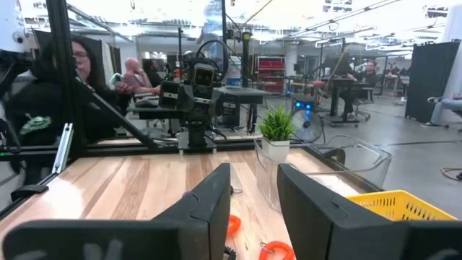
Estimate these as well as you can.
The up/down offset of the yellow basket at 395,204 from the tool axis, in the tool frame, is eight inches down.
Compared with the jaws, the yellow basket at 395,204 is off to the right.
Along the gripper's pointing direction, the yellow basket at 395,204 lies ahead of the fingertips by ten inches.
